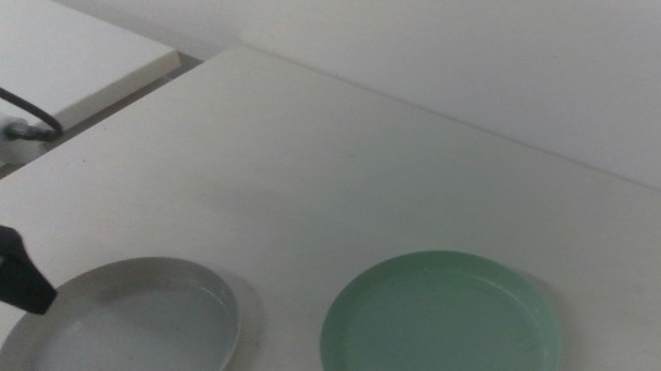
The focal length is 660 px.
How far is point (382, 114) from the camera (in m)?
0.756
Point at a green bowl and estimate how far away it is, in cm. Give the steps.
Location: (443, 343)
Endpoints: (320, 349), (560, 349)
Size in the image = 560 - 320 = 240 px
True size: about 18.8 cm
Distance from the camera = focal length * true size / size in the image = 660 * 18.8 / 240 = 51.7 cm
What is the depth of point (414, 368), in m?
0.520
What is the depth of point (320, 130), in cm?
73.5
